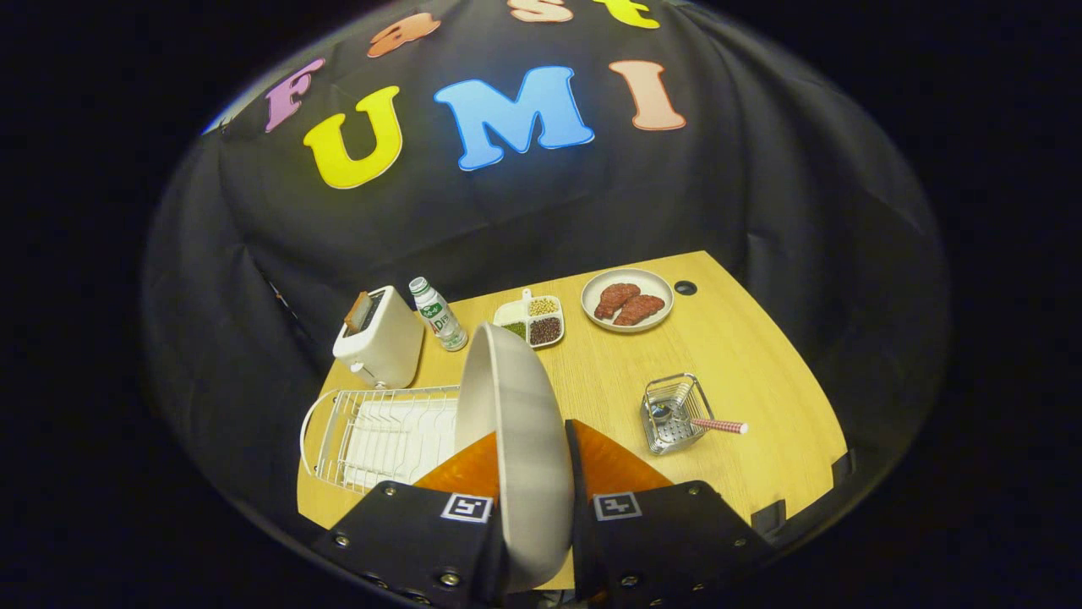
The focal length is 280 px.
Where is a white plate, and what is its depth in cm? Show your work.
Pixel: (652, 284)
Endpoints: (581, 300), (673, 300)
Size in pixels = 673 - 581 = 92 px
Real size: about 21.3 cm
Depth = focal length * real size / size in pixels = 280 * 21.3 / 92 = 64.8 cm
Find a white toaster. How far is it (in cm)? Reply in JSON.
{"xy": [377, 352], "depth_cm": 45.5}
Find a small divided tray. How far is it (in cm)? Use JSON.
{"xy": [527, 311], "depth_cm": 65.4}
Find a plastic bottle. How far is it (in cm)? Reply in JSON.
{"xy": [441, 320], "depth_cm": 54.5}
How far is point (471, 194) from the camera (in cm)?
62.2
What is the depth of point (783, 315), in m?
0.737
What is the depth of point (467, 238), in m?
0.702
